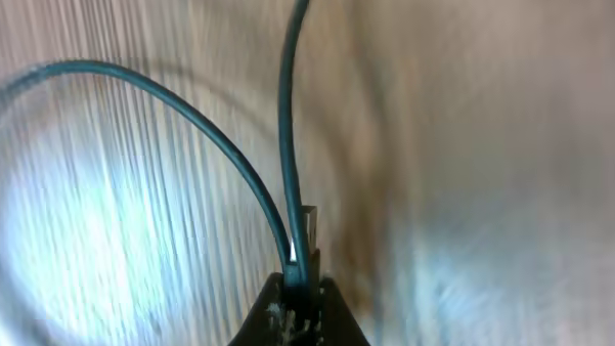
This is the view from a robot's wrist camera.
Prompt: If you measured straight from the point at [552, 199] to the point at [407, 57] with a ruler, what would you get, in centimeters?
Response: 7.4 centimeters

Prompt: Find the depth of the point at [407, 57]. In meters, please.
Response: 0.121 meters

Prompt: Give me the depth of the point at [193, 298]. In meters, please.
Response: 0.129 meters

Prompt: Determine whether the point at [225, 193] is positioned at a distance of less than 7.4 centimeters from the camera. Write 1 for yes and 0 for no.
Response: 0

